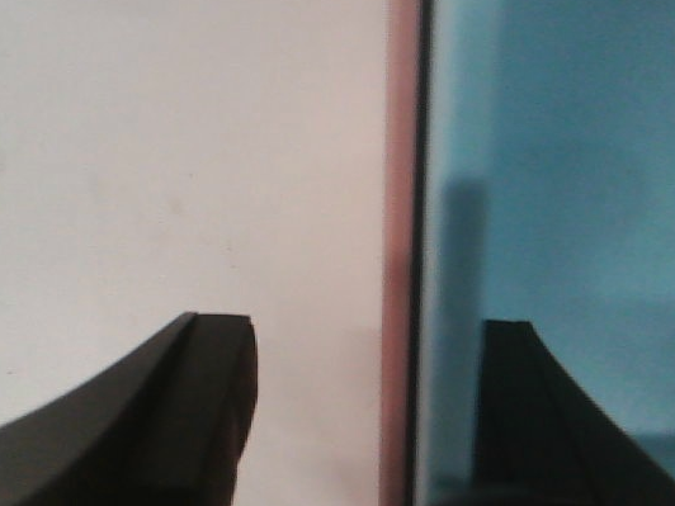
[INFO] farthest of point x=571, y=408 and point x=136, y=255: point x=136, y=255
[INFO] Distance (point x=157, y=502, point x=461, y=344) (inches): 2.0
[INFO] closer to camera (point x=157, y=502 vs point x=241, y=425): point x=157, y=502
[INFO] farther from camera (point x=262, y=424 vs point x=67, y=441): point x=262, y=424
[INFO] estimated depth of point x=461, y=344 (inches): 4.1
